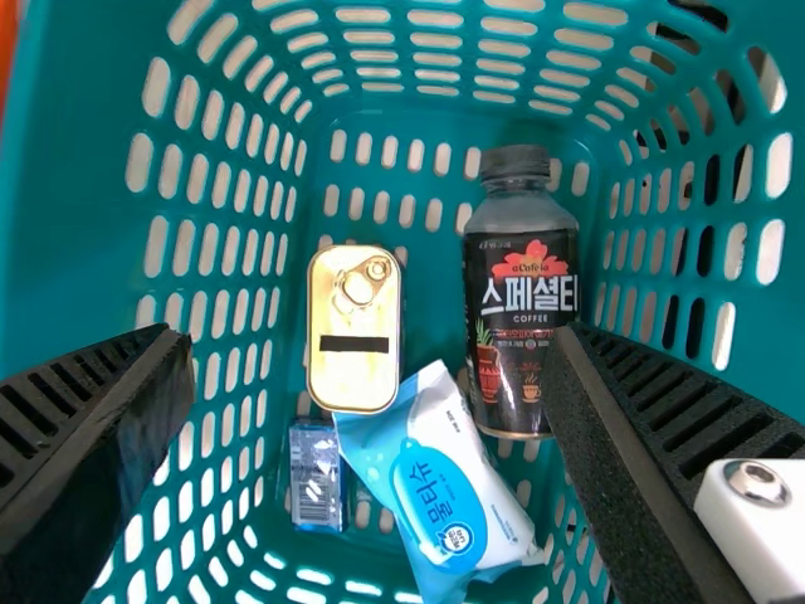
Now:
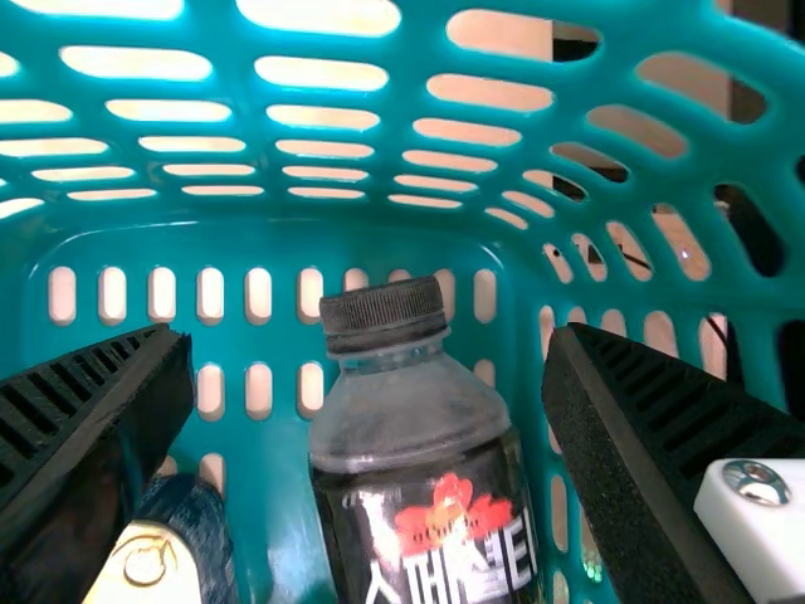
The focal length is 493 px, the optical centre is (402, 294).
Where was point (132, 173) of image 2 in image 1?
[399, 74]
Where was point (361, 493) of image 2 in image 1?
[490, 242]
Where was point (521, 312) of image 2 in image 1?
[601, 186]
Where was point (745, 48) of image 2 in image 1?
[684, 21]
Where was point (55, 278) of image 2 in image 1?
[336, 136]
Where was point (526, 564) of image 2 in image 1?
[570, 301]
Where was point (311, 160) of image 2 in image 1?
[491, 73]
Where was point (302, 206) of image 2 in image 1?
[477, 108]
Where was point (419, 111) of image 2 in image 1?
[550, 48]
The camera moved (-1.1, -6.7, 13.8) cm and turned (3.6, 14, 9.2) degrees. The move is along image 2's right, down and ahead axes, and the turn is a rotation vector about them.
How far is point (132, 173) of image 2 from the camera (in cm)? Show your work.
Match in image 1: (399, 74)
Lens distortion: small
Corrected for the turn = (399, 74) rotated by (-3.6, -14, -9.2) degrees = (244, 115)
Disparity in x = 244 − 132 = 112 px
Pixels from centre = 244 − 402 = -158 px
Depth = (focal length × move right − pixels from centre × move ahead) / disparity = (493 × (-1.1) − (-158) × 13.8) / 112 = (-542.3 − (-2180.4)) / 112 = 1638.1 / 112 = 14.6 cm
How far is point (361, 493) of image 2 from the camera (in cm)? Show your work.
Match in image 1: (490, 242)
Lens distortion: small
Corrected for the turn = (490, 242) rotated by (-3.6, -14, -9.2) degrees = (362, 270)
Disparity in y = 270 − 493 = -223 px
Pixels from centre = 270 − 294 = -24 px
Depth = (focal length × move down − pixels from centre × move ahead) / disparity = (493 × (-6.7) − (-24) × 13.8) / (-223) = (-3303.1 − (-331.2)) / (-223) = -2971.9 / (-223) = 13.3 cm
